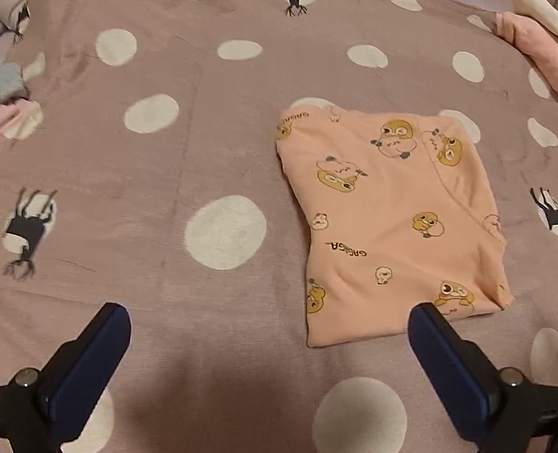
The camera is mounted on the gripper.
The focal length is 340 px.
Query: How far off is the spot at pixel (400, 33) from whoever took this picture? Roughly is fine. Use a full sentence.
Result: In this image, the depth of the spot at pixel (400, 33) is roughly 0.47 metres.
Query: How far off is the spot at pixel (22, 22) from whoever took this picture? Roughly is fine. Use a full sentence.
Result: In this image, the depth of the spot at pixel (22, 22) is roughly 0.42 metres.
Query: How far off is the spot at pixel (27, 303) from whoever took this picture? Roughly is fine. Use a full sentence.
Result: In this image, the depth of the spot at pixel (27, 303) is roughly 0.21 metres.
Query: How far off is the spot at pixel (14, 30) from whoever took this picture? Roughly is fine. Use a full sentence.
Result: In this image, the depth of the spot at pixel (14, 30) is roughly 0.43 metres.
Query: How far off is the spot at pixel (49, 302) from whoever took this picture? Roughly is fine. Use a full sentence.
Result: In this image, the depth of the spot at pixel (49, 302) is roughly 0.22 metres.
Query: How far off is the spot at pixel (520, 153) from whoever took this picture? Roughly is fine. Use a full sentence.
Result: In this image, the depth of the spot at pixel (520, 153) is roughly 0.37 metres.
